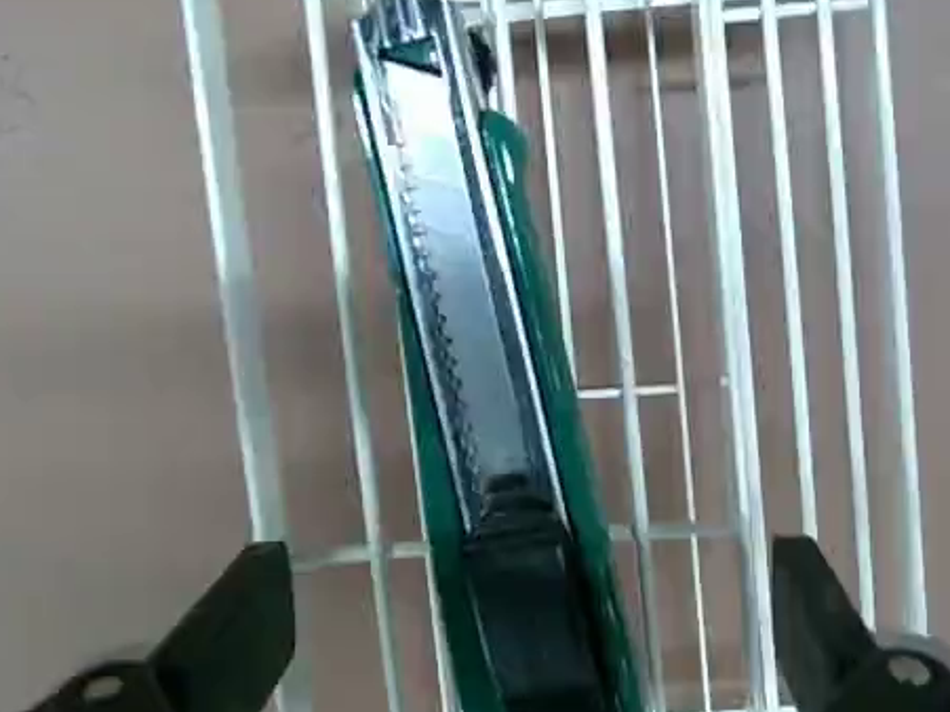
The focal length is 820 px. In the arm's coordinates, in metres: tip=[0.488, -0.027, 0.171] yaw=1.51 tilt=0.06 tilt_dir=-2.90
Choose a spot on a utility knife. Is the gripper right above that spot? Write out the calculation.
Utility knife: at (466, 424)
Where the gripper would land: (539, 544)
Error right in the image ~ -0.014 m
Error up in the image ~ 0.023 m
Image right, in the arm's axes = (cos(yaw), sin(yaw)) = (cos(1.51), sin(1.51)) = (0.061, 0.998)
Image up, in the arm's axes = (-sin(yaw), cos(yaw)) = (-0.998, 0.061)
Move = error right * image right + error up * image up = -0.014 * (0.061, 0.998) + 0.023 * (-0.998, 0.061) = (-0.024, -0.013) m
Goal = tip + move = (0.488, -0.027) + (-0.024, -0.013) = (0.464, -0.040) m
Distance to move = sqrt((-0.024)**2 + (-0.013)**2) = 0.027 m
Lined up (within 0.02 m)? 0.027 >= 0.02, so no
